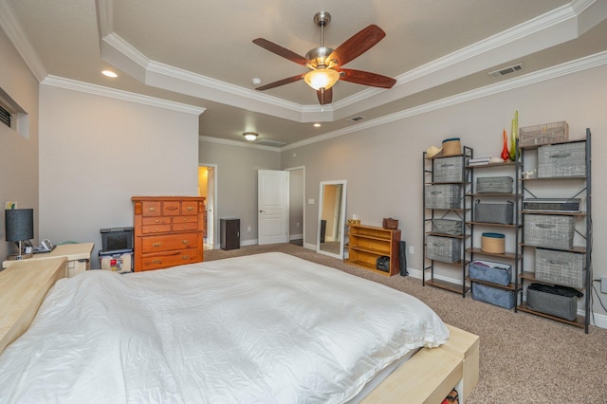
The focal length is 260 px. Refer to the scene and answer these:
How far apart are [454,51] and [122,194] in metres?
4.44

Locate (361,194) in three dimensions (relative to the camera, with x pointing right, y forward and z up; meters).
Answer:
(1.10, 4.97, 0.13)

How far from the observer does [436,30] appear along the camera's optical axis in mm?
2588

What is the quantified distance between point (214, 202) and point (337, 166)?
115 inches

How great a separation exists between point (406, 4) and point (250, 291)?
2608 millimetres

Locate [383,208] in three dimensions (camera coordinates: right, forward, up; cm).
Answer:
(139, 460, -11)

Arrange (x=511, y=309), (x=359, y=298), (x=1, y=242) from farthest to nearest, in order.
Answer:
(x=511, y=309)
(x=1, y=242)
(x=359, y=298)

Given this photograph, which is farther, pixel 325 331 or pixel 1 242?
pixel 1 242

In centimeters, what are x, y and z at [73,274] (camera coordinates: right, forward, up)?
(-215, 247, -68)

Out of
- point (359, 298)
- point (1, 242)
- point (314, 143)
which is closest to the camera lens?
point (359, 298)

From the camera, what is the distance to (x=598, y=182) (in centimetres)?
258

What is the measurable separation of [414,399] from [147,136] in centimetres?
410

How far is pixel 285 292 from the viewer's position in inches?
62.9

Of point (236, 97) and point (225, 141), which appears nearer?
point (236, 97)

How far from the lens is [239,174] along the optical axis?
650 centimetres

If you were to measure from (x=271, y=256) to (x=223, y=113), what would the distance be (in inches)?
108

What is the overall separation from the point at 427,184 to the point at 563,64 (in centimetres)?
181

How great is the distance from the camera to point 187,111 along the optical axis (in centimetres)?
398

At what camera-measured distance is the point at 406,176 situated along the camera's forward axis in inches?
167

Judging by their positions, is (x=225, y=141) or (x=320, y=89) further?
(x=225, y=141)

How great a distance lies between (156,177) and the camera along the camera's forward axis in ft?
12.4

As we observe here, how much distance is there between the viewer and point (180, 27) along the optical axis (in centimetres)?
254

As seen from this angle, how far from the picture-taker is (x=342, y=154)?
5.34 metres
